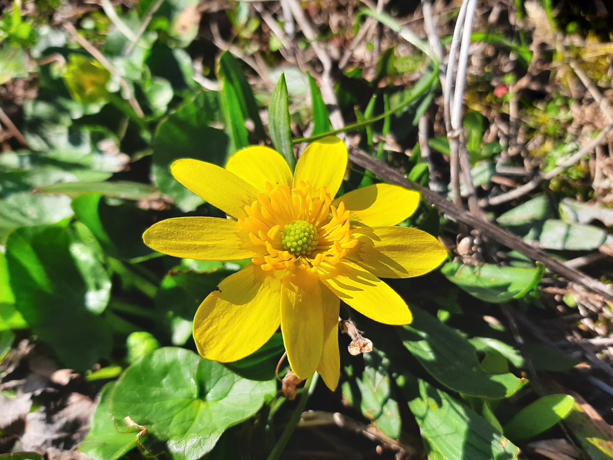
- the yellow petal located at (201, 239) distance from viewpoint: 7 cm.
- lens-to-flower center located at (303, 230) distance: 7 cm.
- more distant of pixel (528, 113) / the yellow flower located at (295, 252): Pixel (528, 113).
- range the sunlit leaf located at (452, 358) to the flower center located at (303, 230): 3 cm.
- sensor-to-sunlit leaf located at (452, 358) distance: 8 cm.
- est. distance the yellow petal located at (201, 239) to the green leaf located at (61, 292): 3 cm.
- the green leaf located at (61, 292) camera distance: 9 cm.
